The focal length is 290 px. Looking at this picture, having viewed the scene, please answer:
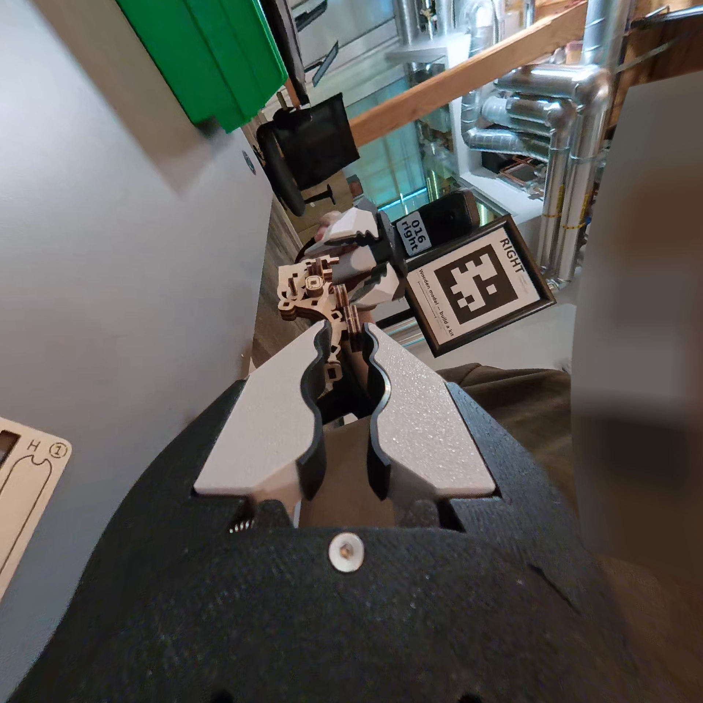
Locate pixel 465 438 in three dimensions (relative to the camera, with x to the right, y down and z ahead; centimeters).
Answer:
(2.9, 2.2, 7.6)

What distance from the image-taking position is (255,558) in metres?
0.049

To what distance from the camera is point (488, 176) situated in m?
3.746

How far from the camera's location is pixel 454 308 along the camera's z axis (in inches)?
28.70

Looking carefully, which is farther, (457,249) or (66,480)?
(457,249)

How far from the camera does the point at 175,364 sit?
15.6 cm

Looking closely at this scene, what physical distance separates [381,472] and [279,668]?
4.0 cm

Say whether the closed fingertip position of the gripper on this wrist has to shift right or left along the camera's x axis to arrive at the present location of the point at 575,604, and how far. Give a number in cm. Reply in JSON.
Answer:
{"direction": "right", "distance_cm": 3.6}

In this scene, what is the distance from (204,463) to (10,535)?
6.0cm

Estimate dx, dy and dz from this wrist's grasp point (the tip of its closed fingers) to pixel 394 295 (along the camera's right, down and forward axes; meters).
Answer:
(0.039, -0.036, 0.113)

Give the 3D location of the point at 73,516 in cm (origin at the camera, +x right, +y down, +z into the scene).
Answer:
(-8.7, 5.2, 9.2)

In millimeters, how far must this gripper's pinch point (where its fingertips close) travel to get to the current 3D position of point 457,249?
681

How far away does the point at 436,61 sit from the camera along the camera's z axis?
3.502 metres

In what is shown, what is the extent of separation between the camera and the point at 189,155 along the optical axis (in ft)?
0.866

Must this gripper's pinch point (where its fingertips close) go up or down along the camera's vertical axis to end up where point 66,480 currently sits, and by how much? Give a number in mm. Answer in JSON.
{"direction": "down", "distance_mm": 56}

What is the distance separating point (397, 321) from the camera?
787mm

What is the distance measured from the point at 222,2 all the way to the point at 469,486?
1.254 feet

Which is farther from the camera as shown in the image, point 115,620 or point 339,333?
point 339,333

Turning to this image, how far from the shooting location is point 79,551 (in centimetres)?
9.1

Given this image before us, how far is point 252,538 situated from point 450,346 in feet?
2.383

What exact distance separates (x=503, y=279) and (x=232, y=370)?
708mm

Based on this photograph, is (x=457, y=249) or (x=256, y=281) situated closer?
(x=256, y=281)

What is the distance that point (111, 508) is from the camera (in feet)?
0.339

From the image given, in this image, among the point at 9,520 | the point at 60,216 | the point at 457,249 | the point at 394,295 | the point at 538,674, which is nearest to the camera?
the point at 538,674

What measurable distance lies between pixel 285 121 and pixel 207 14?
4.999 ft

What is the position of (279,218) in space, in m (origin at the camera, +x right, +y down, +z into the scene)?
(-0.923, -1.695, 3.766)

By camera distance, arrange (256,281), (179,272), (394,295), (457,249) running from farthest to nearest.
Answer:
1. (457,249)
2. (256,281)
3. (394,295)
4. (179,272)
